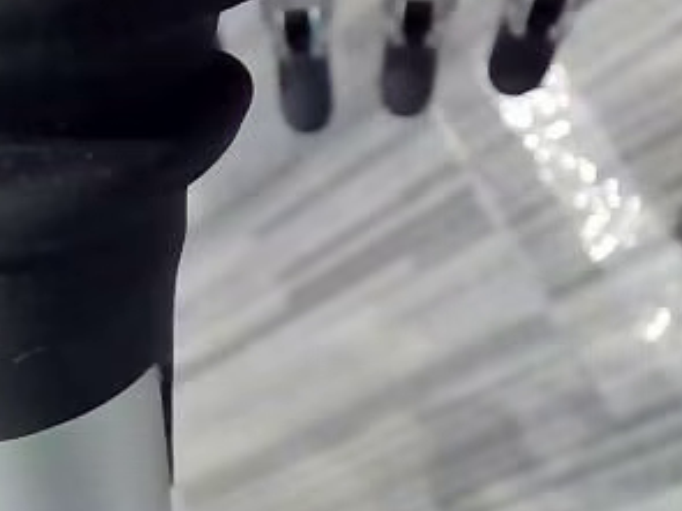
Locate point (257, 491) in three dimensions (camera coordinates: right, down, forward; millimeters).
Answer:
(-82, 231, 720)

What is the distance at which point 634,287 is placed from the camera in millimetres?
553

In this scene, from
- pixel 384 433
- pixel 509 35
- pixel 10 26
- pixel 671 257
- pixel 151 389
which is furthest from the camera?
pixel 384 433

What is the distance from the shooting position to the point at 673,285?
1.776ft

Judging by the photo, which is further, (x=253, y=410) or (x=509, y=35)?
(x=253, y=410)

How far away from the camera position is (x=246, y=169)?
0.688m

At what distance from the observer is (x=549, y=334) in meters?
0.582

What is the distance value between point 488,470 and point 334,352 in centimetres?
16.9

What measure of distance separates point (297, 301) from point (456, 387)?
0.168 metres

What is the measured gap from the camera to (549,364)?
23.03 inches

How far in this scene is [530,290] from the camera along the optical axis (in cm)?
58.5

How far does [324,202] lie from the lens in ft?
2.149

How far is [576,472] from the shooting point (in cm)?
58.5

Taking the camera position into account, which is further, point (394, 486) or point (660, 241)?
point (394, 486)

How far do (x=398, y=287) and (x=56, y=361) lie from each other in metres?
0.580

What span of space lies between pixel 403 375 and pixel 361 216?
0.483ft

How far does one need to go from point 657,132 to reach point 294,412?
0.410 meters

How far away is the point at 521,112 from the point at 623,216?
11.6 centimetres

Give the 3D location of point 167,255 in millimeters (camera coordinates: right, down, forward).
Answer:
(-15, 0, 61)

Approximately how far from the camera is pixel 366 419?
65.9 cm

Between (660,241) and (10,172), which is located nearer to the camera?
(10,172)

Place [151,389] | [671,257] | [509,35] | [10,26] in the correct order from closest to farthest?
1. [10,26]
2. [151,389]
3. [509,35]
4. [671,257]

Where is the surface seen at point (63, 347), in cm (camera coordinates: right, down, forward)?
(-2.2, 0.7, 5.7)
